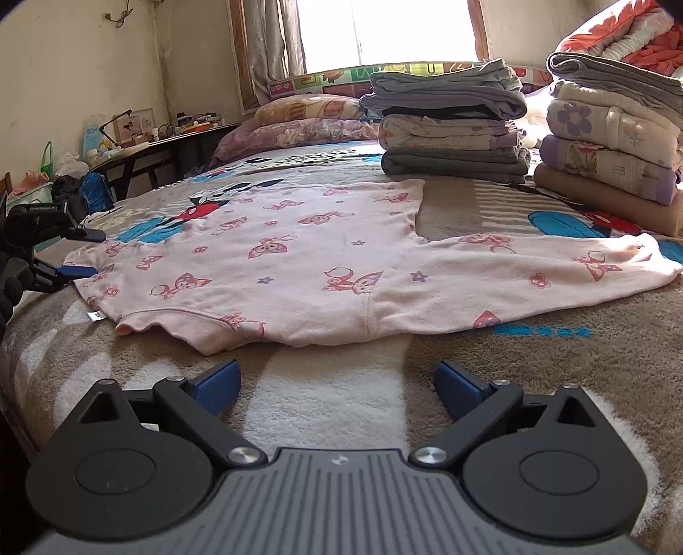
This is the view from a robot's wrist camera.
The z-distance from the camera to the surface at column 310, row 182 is 52.8 cm.
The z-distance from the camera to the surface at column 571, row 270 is 17.6 cm.
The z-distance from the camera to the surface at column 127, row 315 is 21.0 cm.
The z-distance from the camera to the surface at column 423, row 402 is 12.6 cm.
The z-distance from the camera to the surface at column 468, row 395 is 9.4 cm.
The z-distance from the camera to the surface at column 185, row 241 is 33.2 cm.
